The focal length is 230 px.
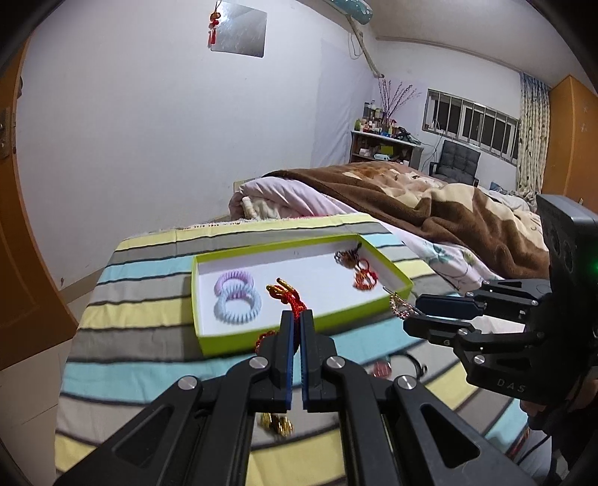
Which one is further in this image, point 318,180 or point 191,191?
point 191,191

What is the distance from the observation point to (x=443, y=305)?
0.154 metres

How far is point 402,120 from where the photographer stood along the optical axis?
2.093 metres

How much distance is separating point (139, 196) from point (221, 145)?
56.4 cm

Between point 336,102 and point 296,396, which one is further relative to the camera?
point 336,102

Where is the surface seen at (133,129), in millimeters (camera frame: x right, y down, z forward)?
(-779, -615, 772)

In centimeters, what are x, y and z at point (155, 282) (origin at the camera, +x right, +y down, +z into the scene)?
(-20.9, 3.7, 29.6)

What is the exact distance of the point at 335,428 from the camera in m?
0.159

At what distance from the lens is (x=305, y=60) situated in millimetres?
1294

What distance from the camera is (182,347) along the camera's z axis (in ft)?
0.707

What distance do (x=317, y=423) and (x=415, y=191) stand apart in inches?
45.15

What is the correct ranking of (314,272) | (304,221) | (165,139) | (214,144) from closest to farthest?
(314,272) → (304,221) → (165,139) → (214,144)

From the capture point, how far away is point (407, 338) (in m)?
0.248

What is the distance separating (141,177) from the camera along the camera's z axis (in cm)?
92.8

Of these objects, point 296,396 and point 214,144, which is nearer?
point 296,396

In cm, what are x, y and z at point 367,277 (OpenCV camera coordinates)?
(10.8, 3.2, 33.6)

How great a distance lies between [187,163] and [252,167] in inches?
18.91

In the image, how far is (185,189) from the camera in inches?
45.80

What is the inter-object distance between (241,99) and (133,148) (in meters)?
0.705

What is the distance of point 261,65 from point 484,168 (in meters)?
2.240

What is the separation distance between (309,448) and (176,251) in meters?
0.357

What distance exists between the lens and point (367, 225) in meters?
0.496

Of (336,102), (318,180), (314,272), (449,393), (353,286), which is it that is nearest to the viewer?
(449,393)
